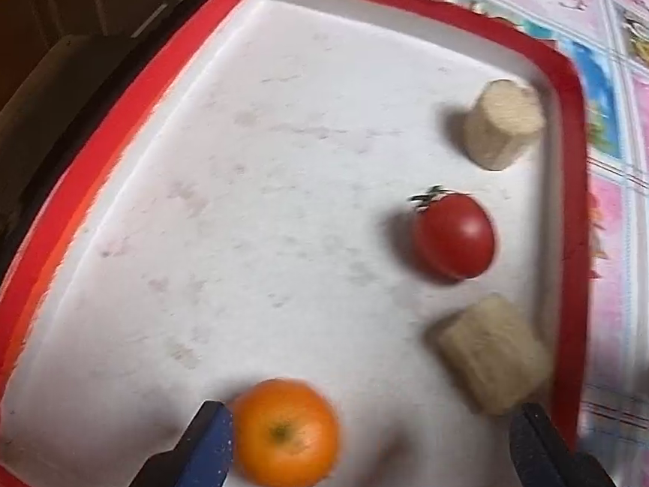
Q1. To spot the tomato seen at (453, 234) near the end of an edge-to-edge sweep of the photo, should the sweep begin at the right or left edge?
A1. left

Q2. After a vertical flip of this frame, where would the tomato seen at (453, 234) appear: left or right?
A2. right

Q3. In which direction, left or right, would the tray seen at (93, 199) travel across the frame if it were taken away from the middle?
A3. left

